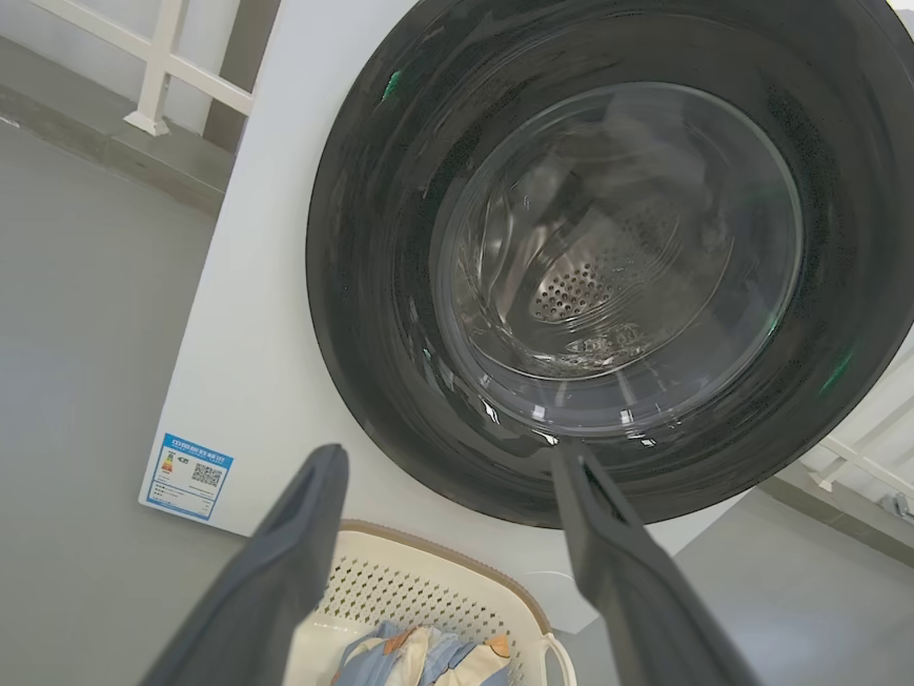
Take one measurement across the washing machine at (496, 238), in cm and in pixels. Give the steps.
Actual size ≈ 53.2 cm
Endpoints: (237, 163), (893, 354)
Apparent size = √((893 − 237)² + (354 − 163)²) = 683 px
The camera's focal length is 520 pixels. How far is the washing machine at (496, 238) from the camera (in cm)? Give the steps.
Depth = focal length × actual size / apparent size = 520 × 53.2 / 683 = 40.5 cm
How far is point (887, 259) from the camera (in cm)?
37.9
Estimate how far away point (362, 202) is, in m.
0.355
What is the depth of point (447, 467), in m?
0.475
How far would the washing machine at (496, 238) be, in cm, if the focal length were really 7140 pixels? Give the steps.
Depth = focal length × actual size / apparent size = 7140 × 53.2 / 683 = 556.1 cm
